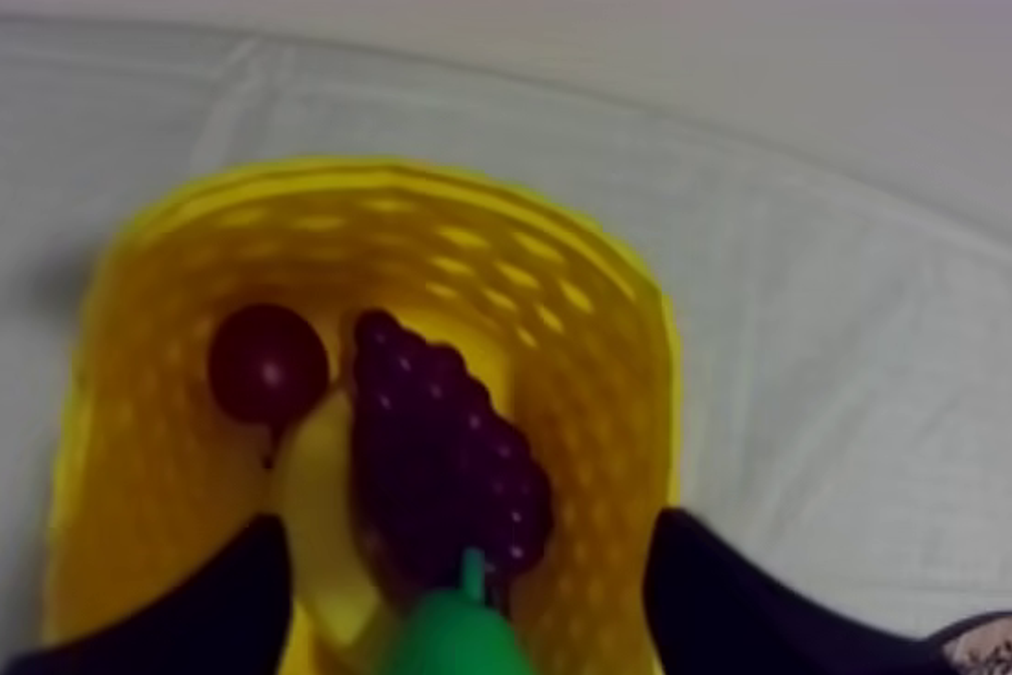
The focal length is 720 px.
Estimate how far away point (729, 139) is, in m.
0.378
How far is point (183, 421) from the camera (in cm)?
27.5
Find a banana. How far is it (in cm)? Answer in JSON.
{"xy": [319, 502], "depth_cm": 27.8}
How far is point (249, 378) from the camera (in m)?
0.286
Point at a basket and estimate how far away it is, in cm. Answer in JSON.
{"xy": [611, 366], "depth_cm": 25.2}
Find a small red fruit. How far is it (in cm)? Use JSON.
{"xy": [264, 364], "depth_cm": 28.7}
